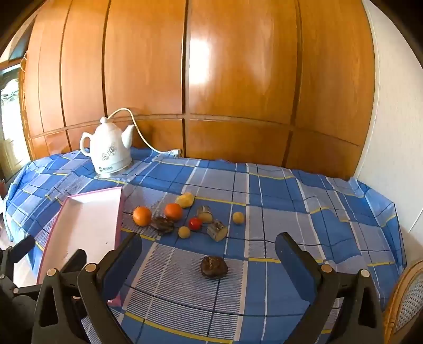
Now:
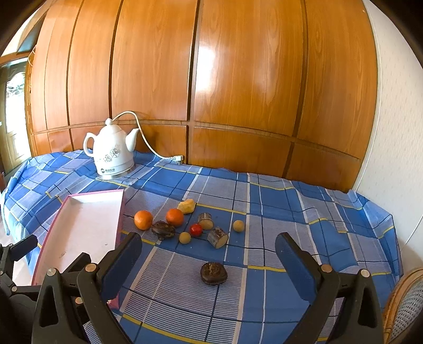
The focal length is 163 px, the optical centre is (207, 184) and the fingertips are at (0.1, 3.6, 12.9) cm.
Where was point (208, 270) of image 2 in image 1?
[208, 264]
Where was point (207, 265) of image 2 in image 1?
[207, 259]
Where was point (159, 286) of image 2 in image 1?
[160, 282]
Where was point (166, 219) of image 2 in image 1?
[165, 214]
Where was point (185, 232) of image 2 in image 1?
[184, 227]
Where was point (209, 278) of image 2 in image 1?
[210, 273]
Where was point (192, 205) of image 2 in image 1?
[190, 198]
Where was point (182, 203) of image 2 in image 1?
[180, 196]
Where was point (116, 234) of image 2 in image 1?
[116, 233]
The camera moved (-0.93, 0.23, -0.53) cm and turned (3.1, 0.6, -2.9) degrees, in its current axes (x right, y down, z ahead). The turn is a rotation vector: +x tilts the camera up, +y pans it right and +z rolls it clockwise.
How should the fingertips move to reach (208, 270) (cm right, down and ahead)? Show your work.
In image 1: (208, 264)
Lens distortion: too large to triangulate
Depth ≈ 23.7 cm
Right of the camera ≈ 0.1 cm
Down from the camera ≈ 13.8 cm
Offset = (right, down, depth) − fingertips = (0.1, 13.8, 23.7) − (0.1, 3.6, 12.9) = (0.0, 10.2, 10.8) cm
Would the fingertips close on that exact spot? no
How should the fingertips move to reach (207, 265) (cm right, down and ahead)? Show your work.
In image 1: (207, 259)
Lens distortion: small
Without the rotation = (207, 259) rotated by (-3.1, -0.6, 2.9) degrees = (201, 270)
Disparity in x = 201 − 207 = -6 px, too small to triangulate
Depth ≈ 24.9 cm
Right of the camera ≈ -0.1 cm
Down from the camera ≈ 13.4 cm
Offset = (right, down, depth) − fingertips = (-0.1, 13.4, 24.9) − (0.1, 3.6, 12.9) = (-0.2, 9.8, 12.0) cm
Would the fingertips close on that exact spot? no
